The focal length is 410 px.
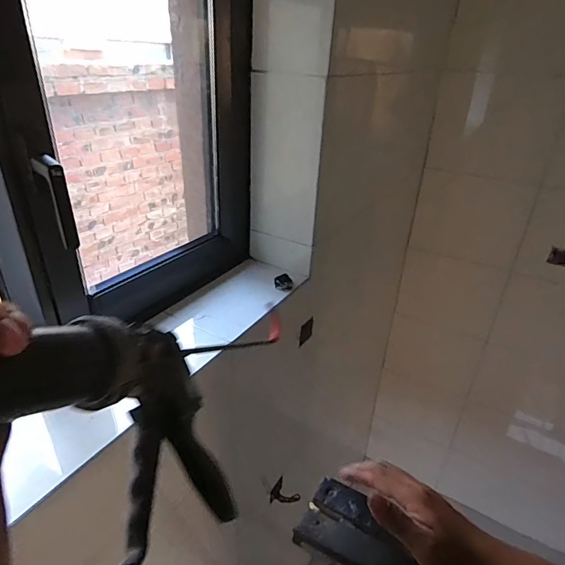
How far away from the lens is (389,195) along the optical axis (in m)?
2.024

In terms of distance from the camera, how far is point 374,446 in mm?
2566

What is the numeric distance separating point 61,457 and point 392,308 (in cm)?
195.3

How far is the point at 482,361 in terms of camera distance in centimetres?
222.3

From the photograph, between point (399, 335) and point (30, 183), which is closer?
point (30, 183)

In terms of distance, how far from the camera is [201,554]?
158.4cm

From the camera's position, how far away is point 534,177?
5.101ft

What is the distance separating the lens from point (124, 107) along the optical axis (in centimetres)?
211.9

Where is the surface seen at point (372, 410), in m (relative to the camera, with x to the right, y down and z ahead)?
(0.554, 0.791, 2.534)

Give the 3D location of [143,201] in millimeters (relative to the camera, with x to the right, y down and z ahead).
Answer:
(-834, -487, 2464)

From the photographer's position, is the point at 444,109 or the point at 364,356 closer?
the point at 444,109

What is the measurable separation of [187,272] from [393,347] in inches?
66.23

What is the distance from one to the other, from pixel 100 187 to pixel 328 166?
1193 mm

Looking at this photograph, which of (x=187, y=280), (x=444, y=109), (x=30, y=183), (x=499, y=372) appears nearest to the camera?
(x=30, y=183)

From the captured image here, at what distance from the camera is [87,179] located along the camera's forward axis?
6.658 feet

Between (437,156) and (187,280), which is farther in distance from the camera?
(437,156)

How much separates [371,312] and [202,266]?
1.498 m

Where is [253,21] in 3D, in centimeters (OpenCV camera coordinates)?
(-6.4, -58.6, 92.2)

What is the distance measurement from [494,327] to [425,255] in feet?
1.688

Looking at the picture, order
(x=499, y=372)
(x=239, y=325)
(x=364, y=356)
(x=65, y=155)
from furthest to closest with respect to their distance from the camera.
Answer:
(x=364, y=356)
(x=499, y=372)
(x=65, y=155)
(x=239, y=325)

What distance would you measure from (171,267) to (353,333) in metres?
1.634

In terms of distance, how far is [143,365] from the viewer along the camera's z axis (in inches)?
13.47

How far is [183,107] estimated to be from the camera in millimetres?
1121
